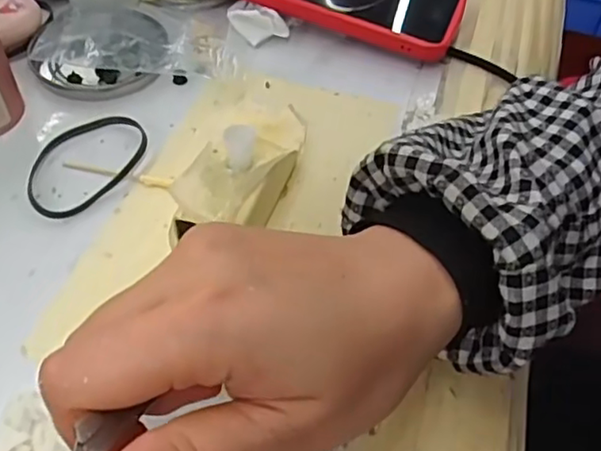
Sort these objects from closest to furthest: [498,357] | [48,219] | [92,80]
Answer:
[498,357]
[48,219]
[92,80]

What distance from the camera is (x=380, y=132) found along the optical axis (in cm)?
34.9

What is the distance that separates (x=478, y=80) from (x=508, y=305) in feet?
0.698

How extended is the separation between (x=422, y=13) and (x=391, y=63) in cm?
3.9

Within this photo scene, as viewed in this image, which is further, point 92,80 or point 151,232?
point 92,80

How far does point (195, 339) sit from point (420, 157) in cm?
10.7

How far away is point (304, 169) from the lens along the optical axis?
1.088 ft

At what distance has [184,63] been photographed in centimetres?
36.3

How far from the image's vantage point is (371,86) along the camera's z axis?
374 mm

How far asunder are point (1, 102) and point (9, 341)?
13.1 centimetres

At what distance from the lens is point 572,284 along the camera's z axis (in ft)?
0.884

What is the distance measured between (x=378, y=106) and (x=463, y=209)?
0.165 m

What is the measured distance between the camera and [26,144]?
33.5cm

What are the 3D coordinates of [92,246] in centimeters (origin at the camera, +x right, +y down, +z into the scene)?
(-9.6, 0.9, 29.7)

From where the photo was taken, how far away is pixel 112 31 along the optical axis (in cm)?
39.6

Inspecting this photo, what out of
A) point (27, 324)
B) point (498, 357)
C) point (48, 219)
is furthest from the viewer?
point (48, 219)

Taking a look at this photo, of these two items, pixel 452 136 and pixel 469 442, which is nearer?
pixel 469 442

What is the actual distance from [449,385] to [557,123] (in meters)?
0.119

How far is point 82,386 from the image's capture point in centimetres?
16.2

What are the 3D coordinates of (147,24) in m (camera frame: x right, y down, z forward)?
(-0.096, -0.127, 0.390)

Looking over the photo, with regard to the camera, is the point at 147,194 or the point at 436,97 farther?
the point at 436,97

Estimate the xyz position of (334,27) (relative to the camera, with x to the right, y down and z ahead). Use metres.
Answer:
(0.022, -0.124, 0.387)

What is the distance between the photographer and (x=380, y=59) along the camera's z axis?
0.389 meters
